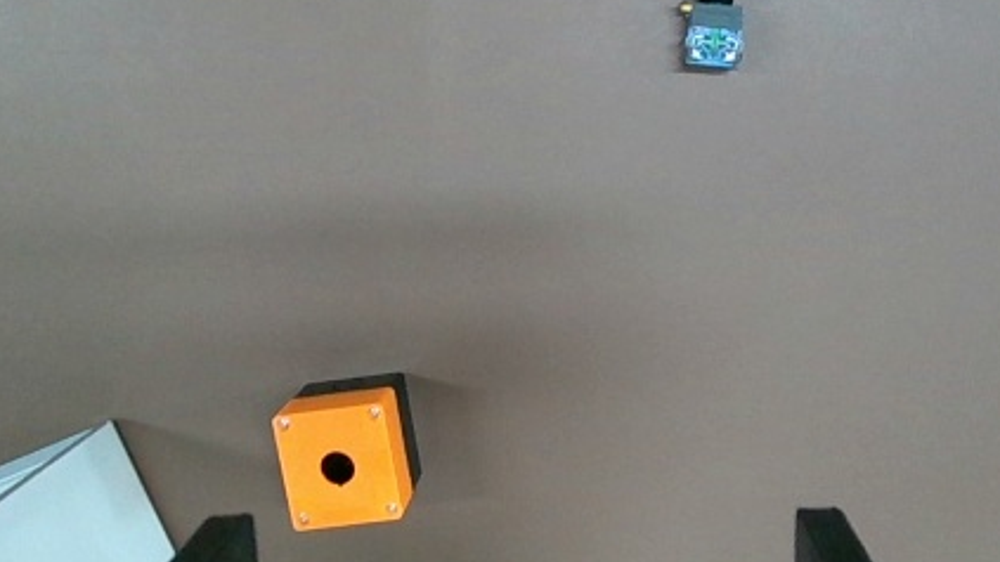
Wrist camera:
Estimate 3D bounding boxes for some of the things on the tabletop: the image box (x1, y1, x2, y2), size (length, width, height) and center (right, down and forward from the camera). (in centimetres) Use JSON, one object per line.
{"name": "orange and black box", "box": [272, 373, 421, 531], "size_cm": [8.5, 8.2, 6.3], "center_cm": [-9.3, 10.5, 62.8]}

